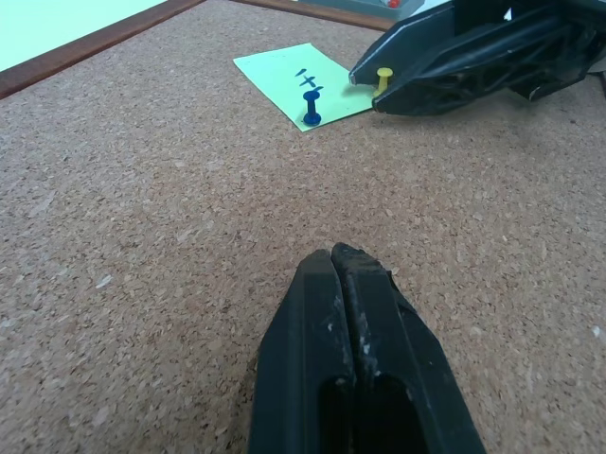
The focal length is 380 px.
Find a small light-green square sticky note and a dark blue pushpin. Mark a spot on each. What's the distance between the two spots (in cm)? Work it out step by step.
Small light-green square sticky note: pixel (285, 73), depth ≈ 19.1 cm
Dark blue pushpin: pixel (312, 118), depth ≈ 15.8 cm
Gap across the image ≈ 3.6 cm
Depth gap = 19.1 - 15.8 = 3.3 cm
Distance = √(gap across the image² + depth gap²) = √(3.6² + 3.3²) = 4.9 cm
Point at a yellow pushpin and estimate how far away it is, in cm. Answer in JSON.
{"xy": [383, 73], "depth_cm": 16.8}
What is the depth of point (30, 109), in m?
0.158
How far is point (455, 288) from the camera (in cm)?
10.6
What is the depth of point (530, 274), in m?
0.111
